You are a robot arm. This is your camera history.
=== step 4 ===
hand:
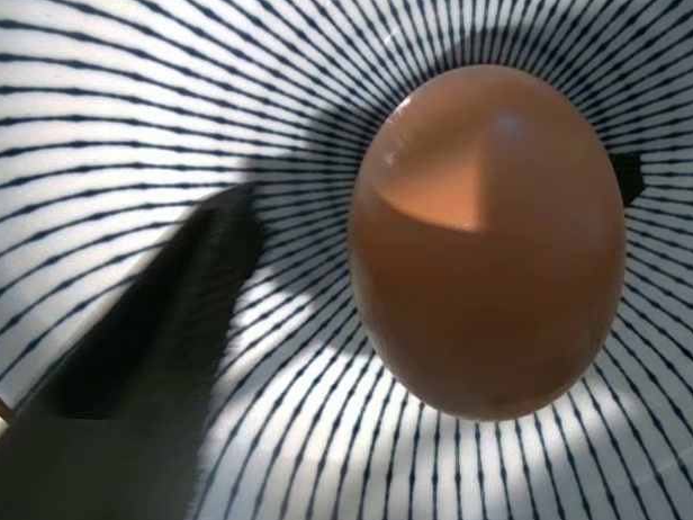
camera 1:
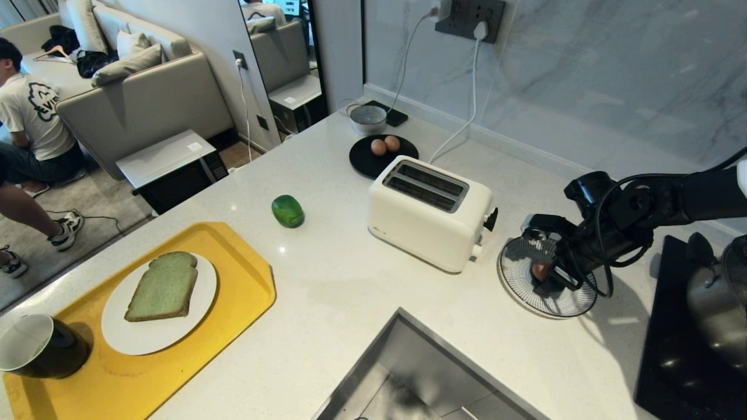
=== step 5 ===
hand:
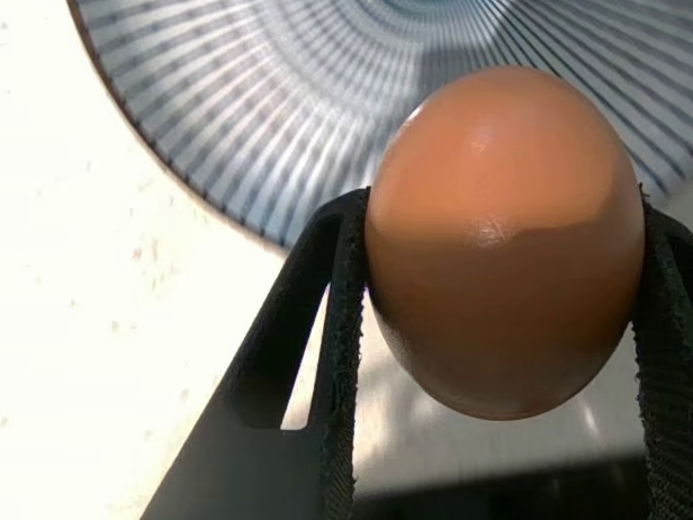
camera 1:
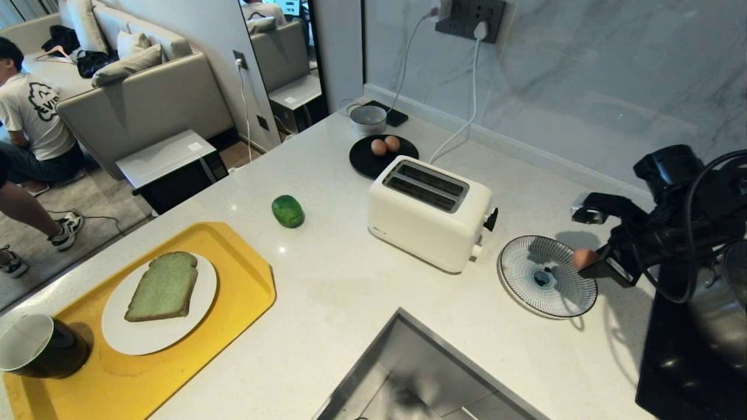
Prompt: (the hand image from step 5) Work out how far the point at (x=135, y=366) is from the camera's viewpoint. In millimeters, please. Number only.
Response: 265

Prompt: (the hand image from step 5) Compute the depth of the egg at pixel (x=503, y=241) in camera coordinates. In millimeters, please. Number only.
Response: 93

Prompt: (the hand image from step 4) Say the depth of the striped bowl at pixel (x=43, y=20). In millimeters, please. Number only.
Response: 114

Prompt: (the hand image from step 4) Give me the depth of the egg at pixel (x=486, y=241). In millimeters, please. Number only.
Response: 95

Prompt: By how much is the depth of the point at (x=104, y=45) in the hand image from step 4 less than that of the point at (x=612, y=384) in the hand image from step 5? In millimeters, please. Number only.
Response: 150

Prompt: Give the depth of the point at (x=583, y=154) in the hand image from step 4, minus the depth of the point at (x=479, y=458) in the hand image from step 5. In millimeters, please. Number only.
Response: -187

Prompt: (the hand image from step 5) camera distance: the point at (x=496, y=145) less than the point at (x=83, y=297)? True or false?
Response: true

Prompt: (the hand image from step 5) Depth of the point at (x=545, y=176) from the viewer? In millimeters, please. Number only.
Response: 93

